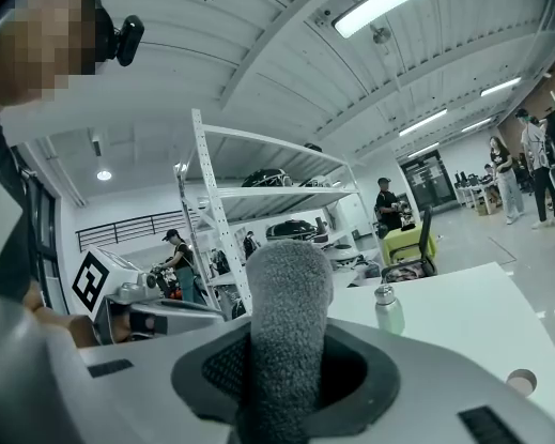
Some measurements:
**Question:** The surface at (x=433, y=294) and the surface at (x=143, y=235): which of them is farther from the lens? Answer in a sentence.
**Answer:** The farther one is the surface at (x=143, y=235).

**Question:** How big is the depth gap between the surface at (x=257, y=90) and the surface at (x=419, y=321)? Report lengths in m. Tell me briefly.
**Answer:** Approximately 1.42 m.

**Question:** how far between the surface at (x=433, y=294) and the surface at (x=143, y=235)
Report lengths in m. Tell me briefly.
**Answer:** Somewhere around 7.22 m.

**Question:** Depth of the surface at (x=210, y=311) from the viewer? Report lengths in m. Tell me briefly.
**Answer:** 0.17 m from the camera.

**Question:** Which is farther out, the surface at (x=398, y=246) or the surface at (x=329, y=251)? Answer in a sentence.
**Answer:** The surface at (x=398, y=246) is further.

